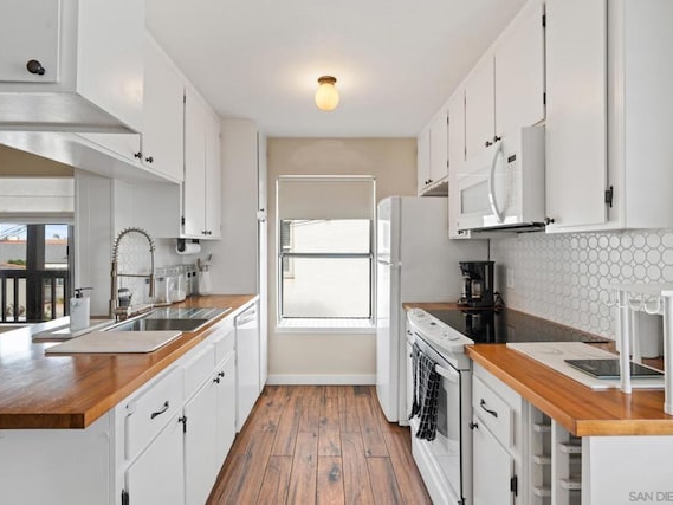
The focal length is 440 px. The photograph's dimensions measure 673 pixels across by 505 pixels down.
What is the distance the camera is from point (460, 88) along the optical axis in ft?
9.30

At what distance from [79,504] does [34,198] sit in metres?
1.51

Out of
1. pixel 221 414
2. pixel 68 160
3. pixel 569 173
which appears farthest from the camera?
pixel 221 414

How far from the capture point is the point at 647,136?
133 cm

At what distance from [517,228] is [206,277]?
8.10 feet

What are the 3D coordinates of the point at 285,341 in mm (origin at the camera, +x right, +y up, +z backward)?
(-495, -865, -4292)

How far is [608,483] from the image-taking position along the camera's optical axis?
1044 mm

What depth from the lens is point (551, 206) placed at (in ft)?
5.72

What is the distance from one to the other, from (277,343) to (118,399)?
3123 millimetres

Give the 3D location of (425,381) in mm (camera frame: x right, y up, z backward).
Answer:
(459, -666, -2259)

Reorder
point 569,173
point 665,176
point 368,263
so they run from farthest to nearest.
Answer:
1. point 368,263
2. point 569,173
3. point 665,176

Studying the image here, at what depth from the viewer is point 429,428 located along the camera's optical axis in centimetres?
216

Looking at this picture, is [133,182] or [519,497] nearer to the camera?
[519,497]

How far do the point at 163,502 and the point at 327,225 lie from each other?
3.08 metres

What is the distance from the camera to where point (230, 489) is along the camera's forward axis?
245 cm

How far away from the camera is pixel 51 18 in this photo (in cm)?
109

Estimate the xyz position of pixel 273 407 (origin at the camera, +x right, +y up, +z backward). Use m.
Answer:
(-0.52, -1.30, -3.69)

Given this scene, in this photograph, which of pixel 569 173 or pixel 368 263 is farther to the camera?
pixel 368 263

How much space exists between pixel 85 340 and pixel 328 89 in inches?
74.3

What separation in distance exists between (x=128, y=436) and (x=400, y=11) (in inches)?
78.5

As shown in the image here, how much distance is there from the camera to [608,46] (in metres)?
1.40

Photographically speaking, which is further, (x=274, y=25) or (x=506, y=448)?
(x=274, y=25)

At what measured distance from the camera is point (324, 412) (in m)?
3.57
